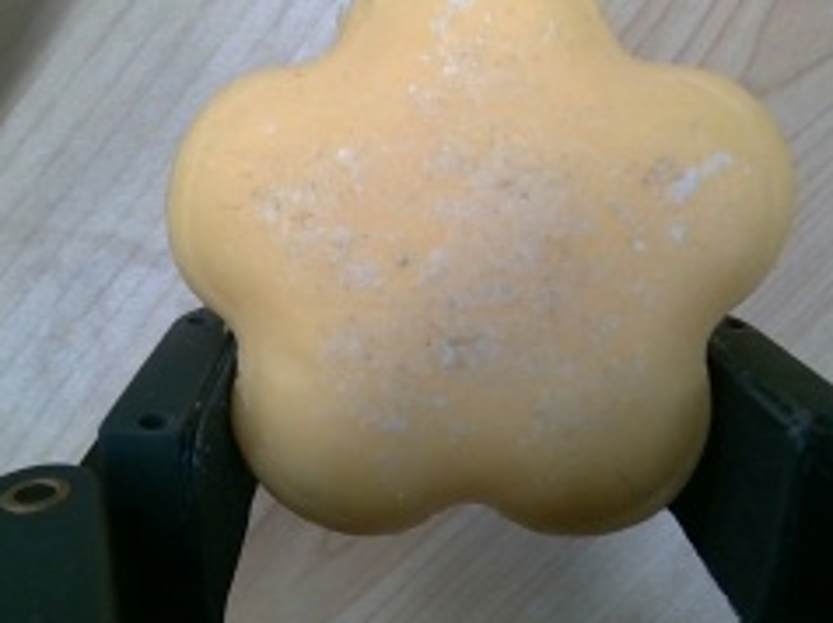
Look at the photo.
I'm curious how wide the orange flower-shaped soap at pixel (484, 204) is. No need to be exact.
~59 millimeters.
How far off is the orange flower-shaped soap at pixel (484, 204) from whoever took this picture? No need to be exact.
~71 millimeters.
